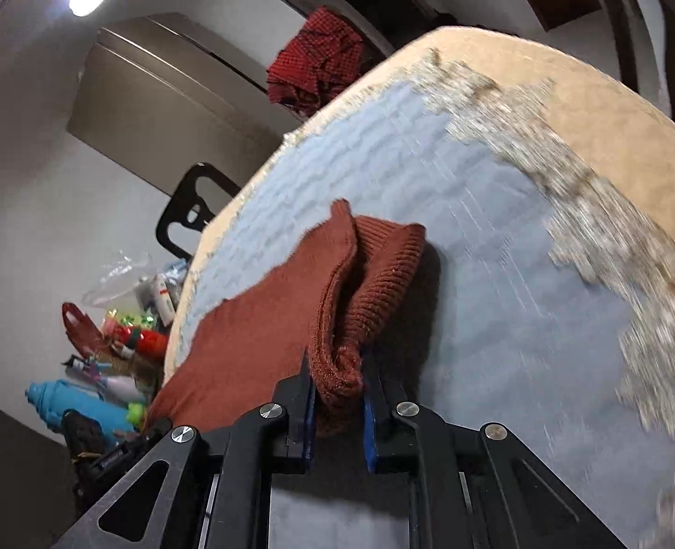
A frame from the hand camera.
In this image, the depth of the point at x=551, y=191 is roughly five inches.
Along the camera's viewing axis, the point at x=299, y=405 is three inches out.
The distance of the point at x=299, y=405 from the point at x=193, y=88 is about forty-eight inches.
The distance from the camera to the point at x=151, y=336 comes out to twenty-two inches.
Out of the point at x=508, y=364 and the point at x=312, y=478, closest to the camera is the point at x=508, y=364.
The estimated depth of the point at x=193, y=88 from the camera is thirty-four inches.
